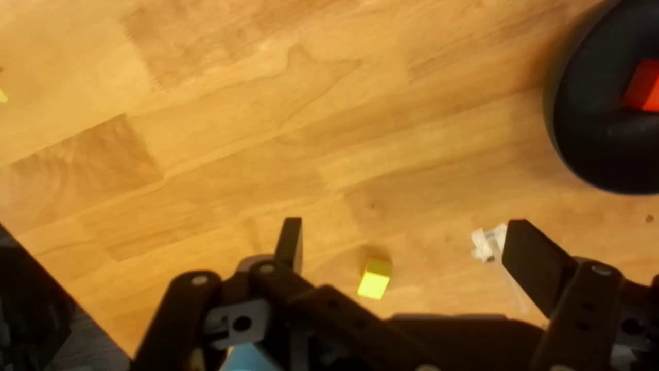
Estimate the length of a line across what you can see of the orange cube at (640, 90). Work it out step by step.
True span ≈ 4.1 cm
Opposite edges: (640, 62), (640, 110)
Span in the image = 110 - 62 = 48 px
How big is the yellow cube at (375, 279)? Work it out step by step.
True span ≈ 4.4 cm
Opposite edges: (369, 297), (382, 260)
Span in the image = √((382 - 369)² + (297 - 260)²) = 39 px
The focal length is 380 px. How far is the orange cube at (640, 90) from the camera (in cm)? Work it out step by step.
Distance from the camera = focal length · true span / span in the image = 380 · 4.1 / 48 = 32.5 cm
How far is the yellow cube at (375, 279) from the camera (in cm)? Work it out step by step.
Distance from the camera = focal length · true span / span in the image = 380 · 4.4 / 39 = 42.9 cm
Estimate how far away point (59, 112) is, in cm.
37.9
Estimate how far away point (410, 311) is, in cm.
47.7
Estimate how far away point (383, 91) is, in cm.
34.6
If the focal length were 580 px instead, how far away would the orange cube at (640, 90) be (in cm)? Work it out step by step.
Distance from the camera = focal length · true span / span in the image = 580 · 4.1 / 48 = 49.5 cm
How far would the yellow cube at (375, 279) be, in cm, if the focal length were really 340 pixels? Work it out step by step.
Distance from the camera = focal length · true span / span in the image = 340 · 4.4 / 39 = 38.4 cm
